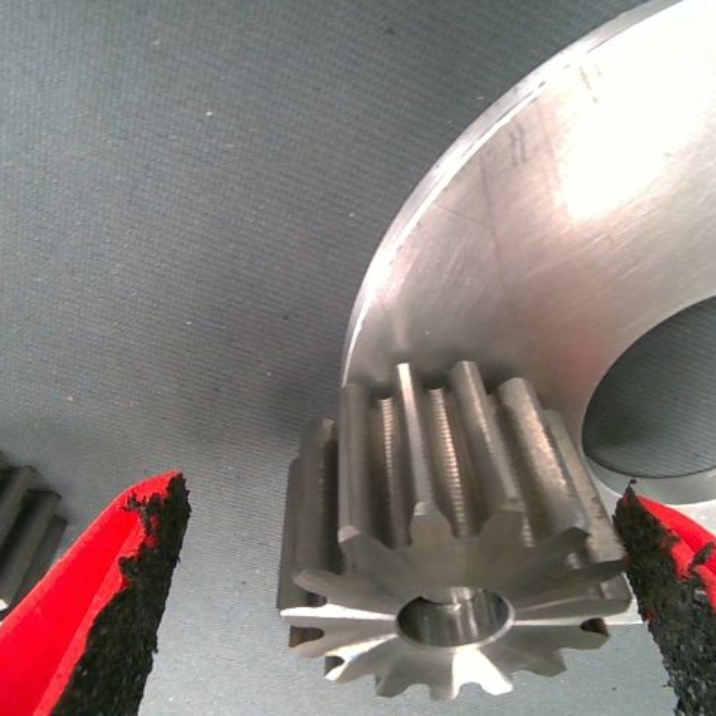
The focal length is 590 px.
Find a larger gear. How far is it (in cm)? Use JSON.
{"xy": [451, 555], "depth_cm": 7.3}
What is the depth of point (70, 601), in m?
0.067
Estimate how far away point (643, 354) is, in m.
0.108
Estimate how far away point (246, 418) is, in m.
0.115
